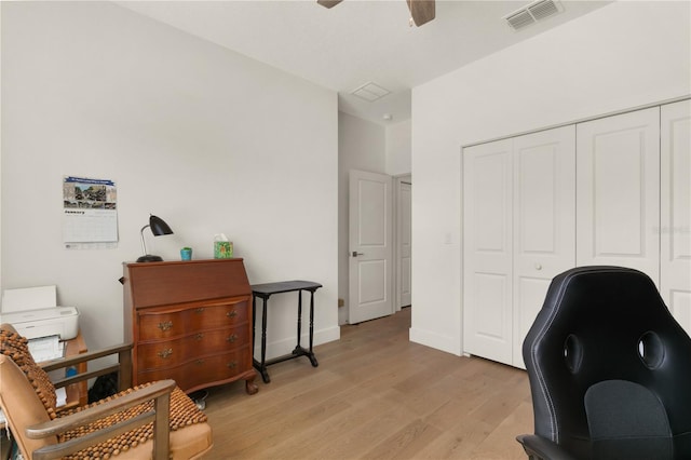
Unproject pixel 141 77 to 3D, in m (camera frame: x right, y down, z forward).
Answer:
(-1.58, -1.19, 2.46)

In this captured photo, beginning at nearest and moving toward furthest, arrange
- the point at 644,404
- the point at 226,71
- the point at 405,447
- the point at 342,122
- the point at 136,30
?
the point at 644,404
the point at 405,447
the point at 136,30
the point at 226,71
the point at 342,122

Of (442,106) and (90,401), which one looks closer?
(90,401)

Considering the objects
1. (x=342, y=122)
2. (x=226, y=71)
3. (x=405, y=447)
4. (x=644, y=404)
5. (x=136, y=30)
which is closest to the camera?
(x=644, y=404)

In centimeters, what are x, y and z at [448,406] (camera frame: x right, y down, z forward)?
(74, 126, 227)

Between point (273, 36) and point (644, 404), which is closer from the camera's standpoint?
point (644, 404)

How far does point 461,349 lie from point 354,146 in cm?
291

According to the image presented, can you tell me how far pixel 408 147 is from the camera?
4.66m

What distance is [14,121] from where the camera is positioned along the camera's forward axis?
198 cm

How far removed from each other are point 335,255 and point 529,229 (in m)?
2.02

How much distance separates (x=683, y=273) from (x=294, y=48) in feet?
11.3

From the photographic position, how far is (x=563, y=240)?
263cm

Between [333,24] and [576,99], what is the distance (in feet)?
6.66

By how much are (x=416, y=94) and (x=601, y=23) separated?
65.9 inches

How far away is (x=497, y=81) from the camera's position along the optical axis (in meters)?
2.97

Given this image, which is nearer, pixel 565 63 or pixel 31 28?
pixel 31 28

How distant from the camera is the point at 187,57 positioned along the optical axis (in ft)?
8.84

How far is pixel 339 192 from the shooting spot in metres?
4.37

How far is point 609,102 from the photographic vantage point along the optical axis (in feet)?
7.78

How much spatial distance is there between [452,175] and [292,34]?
201 centimetres

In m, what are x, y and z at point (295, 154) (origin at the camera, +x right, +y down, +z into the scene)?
(-0.54, -0.80, 3.39)

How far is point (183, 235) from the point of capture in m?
2.62

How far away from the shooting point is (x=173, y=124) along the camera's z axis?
2.61 meters
